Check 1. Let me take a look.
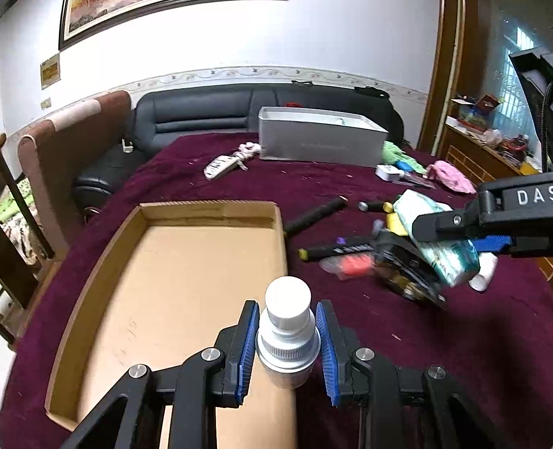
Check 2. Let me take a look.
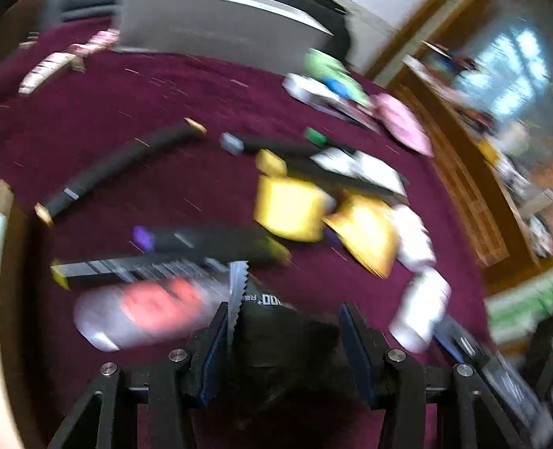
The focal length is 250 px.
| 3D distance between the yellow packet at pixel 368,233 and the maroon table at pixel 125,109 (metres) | 0.26 |
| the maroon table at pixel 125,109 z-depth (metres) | 0.19 |
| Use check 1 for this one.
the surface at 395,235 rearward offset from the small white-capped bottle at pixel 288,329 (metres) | 0.17 |
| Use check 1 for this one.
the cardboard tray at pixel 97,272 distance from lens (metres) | 0.21 |
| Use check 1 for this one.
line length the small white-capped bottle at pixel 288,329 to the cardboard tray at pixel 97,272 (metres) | 0.24 |
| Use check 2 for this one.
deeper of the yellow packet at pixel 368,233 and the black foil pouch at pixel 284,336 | yellow packet |
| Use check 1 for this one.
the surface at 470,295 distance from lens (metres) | 0.25 |
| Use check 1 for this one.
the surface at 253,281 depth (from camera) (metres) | 0.26 |
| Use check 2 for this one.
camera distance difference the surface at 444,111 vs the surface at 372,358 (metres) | 0.72 |
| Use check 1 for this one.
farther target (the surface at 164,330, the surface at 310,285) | surface at 310,285 |
